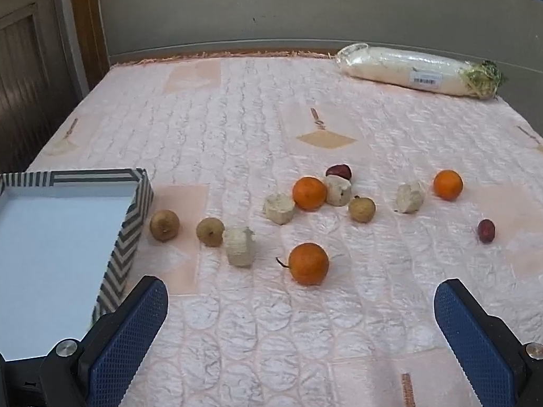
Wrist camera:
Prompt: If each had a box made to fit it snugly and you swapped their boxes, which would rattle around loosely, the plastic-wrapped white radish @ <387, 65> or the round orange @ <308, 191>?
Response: The round orange.

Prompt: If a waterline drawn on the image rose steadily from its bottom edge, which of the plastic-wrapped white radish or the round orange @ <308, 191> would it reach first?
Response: The round orange.

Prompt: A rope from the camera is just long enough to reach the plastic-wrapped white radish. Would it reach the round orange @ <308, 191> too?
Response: Yes.

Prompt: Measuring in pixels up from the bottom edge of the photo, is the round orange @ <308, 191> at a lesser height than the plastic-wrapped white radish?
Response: Yes.

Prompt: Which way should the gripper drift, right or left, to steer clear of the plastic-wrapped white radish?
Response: Left.

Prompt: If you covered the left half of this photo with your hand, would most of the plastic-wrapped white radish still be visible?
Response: Yes.

